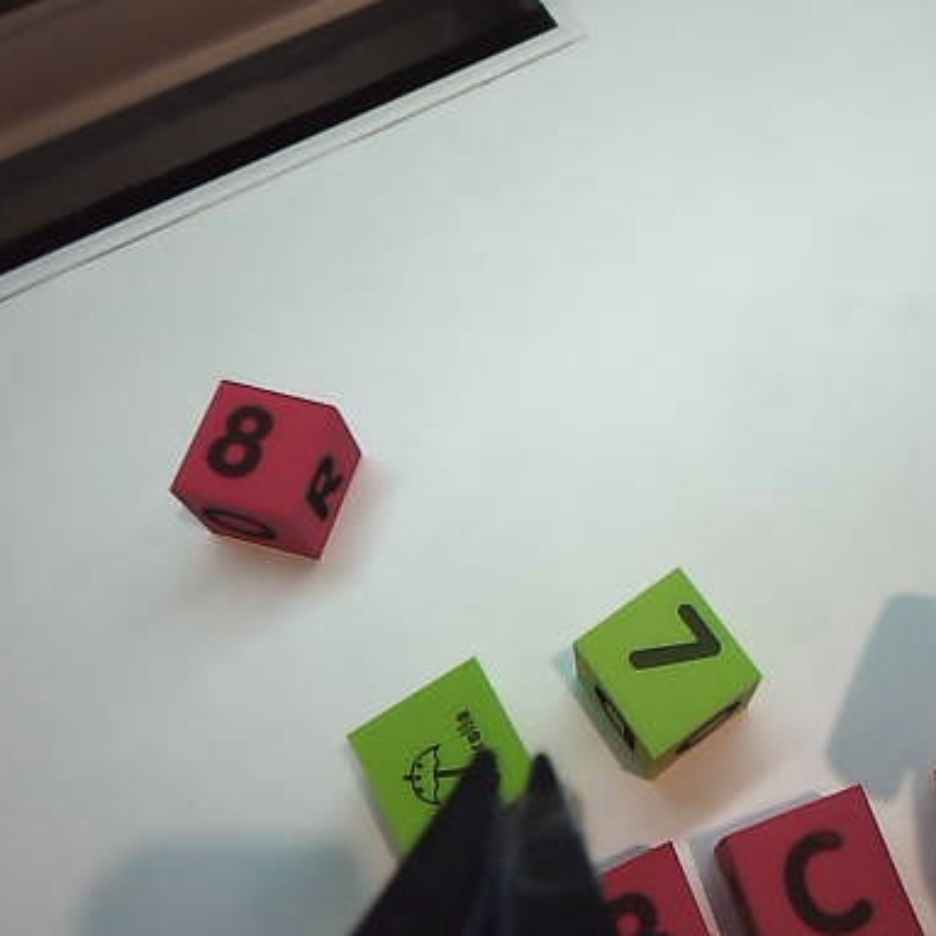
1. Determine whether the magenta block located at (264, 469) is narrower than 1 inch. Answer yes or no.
No.
